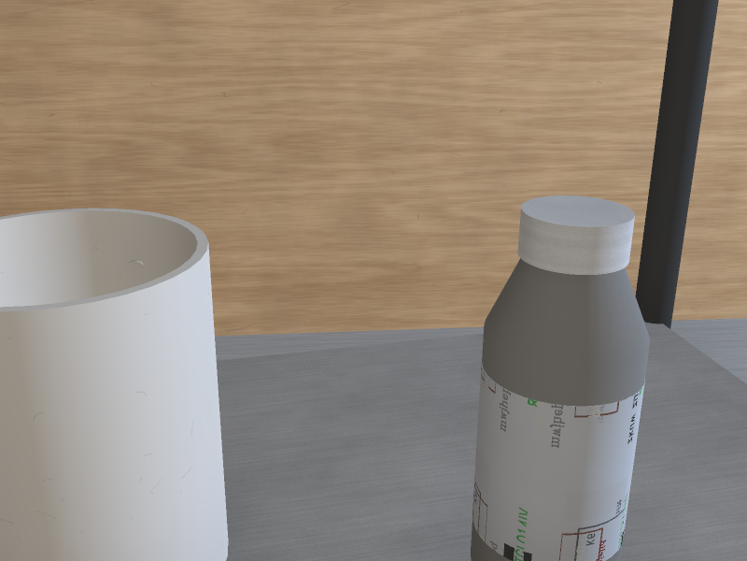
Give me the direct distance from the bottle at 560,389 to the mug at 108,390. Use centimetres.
11.5
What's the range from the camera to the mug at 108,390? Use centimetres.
20.9
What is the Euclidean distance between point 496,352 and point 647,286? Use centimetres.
23.4
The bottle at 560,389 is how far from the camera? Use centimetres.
22.3
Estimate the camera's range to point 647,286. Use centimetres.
44.0
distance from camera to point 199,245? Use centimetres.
23.8
